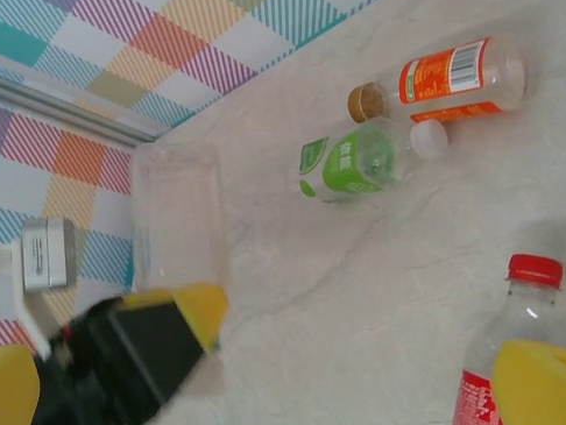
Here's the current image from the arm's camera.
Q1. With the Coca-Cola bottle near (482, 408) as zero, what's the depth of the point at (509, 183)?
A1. 0.085 m.

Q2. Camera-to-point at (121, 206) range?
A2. 0.880 m.

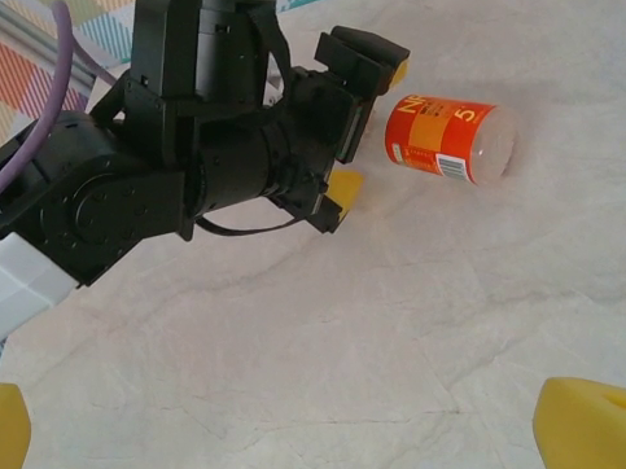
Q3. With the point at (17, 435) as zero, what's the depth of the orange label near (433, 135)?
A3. 0.289 m.

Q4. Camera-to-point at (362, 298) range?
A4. 0.429 m.

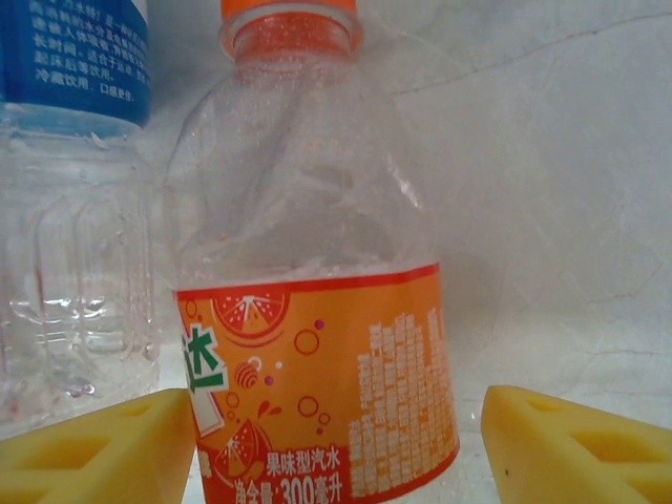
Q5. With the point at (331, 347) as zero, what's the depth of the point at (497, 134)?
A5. 0.038 m.

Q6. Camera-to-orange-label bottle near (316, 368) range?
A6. 0.072 m.

